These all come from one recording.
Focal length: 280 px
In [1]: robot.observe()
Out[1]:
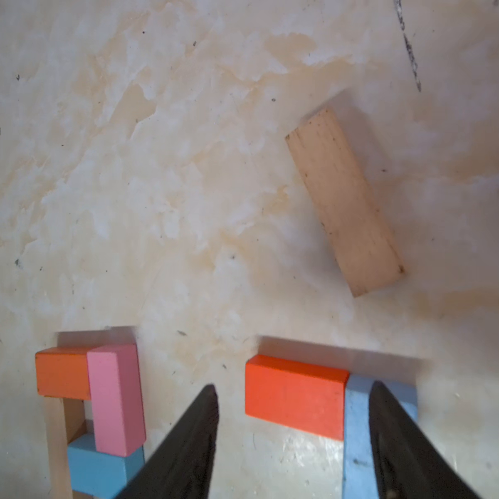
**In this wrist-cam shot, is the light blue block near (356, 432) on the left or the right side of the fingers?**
right

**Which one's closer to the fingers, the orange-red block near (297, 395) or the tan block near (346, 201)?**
the orange-red block

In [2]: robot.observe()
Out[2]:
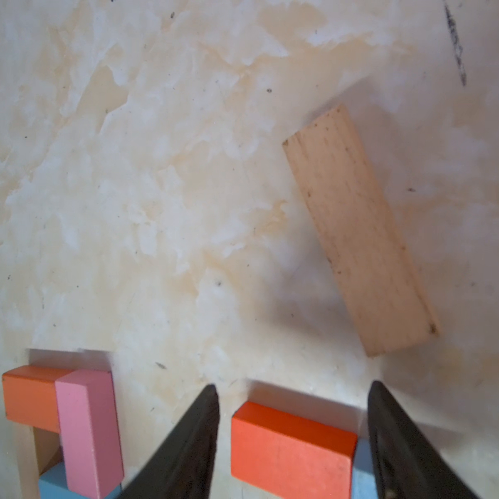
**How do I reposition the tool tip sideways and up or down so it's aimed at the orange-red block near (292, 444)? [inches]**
right: 0.1 in / down: 0.9 in

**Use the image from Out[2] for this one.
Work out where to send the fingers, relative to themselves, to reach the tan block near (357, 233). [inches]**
right: 0.9 in / up: 2.0 in / forward: 0.8 in

